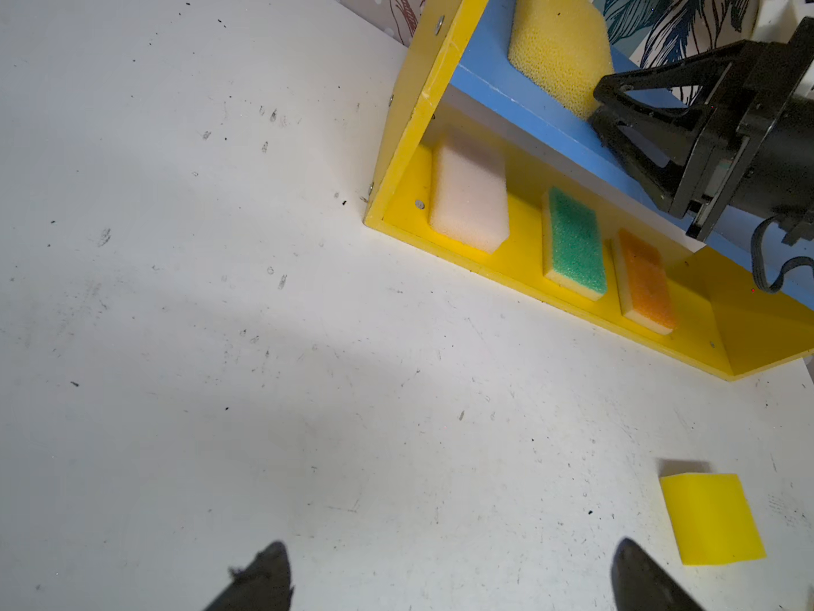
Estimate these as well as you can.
Which way should the gripper drift, left or right, to steer clear of the yellow sponge located at (560,53)?
A) right B) left
Answer:
B
If the image gets a direction arrow showing which way the gripper must move to reach the yellow sponge located at (560,53), does it point right or left?
A) right B) left
Answer:
A
A rope from the camera is just long enough to reach the green-topped sponge located at (572,237). Would it reach the yellow sponge located at (560,53) too?
A) yes B) no
Answer:
A
Pulled directly away from the camera, would the orange-topped sponge located at (641,273) lead the way ahead of the yellow sponge located at (560,53)?
A) yes B) no
Answer:
A
